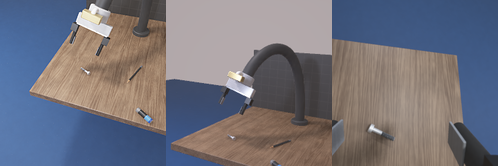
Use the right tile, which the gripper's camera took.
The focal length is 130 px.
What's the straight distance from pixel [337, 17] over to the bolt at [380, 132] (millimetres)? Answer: 1095 millimetres
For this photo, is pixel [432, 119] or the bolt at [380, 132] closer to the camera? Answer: the bolt at [380, 132]
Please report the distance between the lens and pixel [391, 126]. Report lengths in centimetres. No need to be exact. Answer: 25 centimetres
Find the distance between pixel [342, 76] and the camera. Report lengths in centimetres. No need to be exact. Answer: 24 centimetres
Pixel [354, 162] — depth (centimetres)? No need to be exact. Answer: 22 centimetres
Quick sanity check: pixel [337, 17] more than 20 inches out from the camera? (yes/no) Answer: yes
